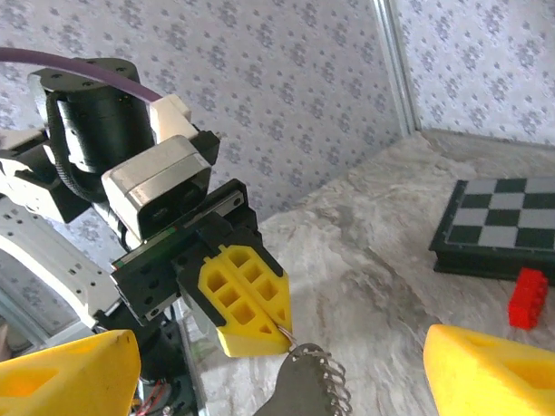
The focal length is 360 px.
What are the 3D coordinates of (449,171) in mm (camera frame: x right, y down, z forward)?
(341, -72, 698)

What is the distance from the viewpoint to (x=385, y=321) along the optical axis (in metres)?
0.464

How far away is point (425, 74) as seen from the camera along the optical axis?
0.845 m

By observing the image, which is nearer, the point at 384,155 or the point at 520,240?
the point at 520,240

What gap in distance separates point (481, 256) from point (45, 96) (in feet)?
1.584

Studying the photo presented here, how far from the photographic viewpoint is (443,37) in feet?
2.454

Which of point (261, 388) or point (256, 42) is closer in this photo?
point (261, 388)

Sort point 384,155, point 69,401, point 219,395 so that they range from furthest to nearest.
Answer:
point 384,155 > point 219,395 > point 69,401

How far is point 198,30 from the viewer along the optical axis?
70.4 centimetres

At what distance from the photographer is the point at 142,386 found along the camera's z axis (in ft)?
1.698

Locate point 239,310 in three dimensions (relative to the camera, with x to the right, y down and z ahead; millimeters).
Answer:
(-20, 56, 191)

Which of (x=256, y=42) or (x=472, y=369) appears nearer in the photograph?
(x=472, y=369)

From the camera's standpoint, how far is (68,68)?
191mm

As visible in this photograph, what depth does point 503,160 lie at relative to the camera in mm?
657

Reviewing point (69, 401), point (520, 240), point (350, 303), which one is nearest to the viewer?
point (69, 401)

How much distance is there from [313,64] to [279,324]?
74.4 cm

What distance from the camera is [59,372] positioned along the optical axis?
0.227 feet

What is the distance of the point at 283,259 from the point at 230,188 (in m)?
0.446

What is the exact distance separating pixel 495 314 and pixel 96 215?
0.708 meters

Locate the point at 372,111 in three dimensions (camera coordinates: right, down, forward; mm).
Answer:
(245, -251, 917)

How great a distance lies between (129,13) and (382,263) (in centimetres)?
63.6

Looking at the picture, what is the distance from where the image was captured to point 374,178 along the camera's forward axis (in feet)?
2.612

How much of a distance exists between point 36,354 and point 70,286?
0.434m
